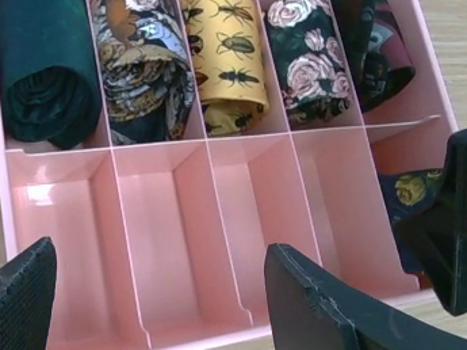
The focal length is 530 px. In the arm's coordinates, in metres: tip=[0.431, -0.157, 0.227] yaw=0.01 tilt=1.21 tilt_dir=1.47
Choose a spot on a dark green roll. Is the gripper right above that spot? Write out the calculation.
Dark green roll: pixel (41, 29)
Going straight down, the gripper lands at: (72, 313)
Gap right in the picture ~ -0.037 m
Gap up in the picture ~ 0.138 m
Picture right, in the arm's axes = (cos(yaw), sin(yaw)) = (cos(0.01), sin(0.01)) = (1.000, 0.010)
Picture up, in the arm's axes = (-sin(yaw), cos(yaw)) = (-0.010, 1.000)
Move = gap right * picture right + gap up * picture up = -0.037 * (1.000, 0.010) + 0.138 * (-0.010, 1.000) = (-0.038, 0.138) m
Goal = tip + move = (0.431, -0.157) + (-0.038, 0.138) = (0.393, -0.019) m
Distance to move = sqrt((-0.038)**2 + 0.138**2) = 0.143 m
Lined up (within 0.02 m)? 0.143 >= 0.02, so no
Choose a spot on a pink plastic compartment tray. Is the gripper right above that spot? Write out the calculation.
Pink plastic compartment tray: pixel (161, 228)
Going straight down, the gripper lands at: (72, 313)
Gap right in the picture ~ 0.058 m
Gap up in the picture ~ 0.059 m
Picture right, in the arm's axes = (cos(yaw), sin(yaw)) = (cos(0.01), sin(0.01)) = (1.000, 0.010)
Picture up, in the arm's axes = (-sin(yaw), cos(yaw)) = (-0.010, 1.000)
Move = gap right * picture right + gap up * picture up = 0.058 * (1.000, 0.010) + 0.059 * (-0.010, 1.000) = (0.057, 0.060) m
Goal = tip + move = (0.431, -0.157) + (0.057, 0.060) = (0.488, -0.097) m
Distance to move = sqrt(0.057**2 + 0.060**2) = 0.083 m
Lined up (within 0.02 m)? 0.083 >= 0.02, so no
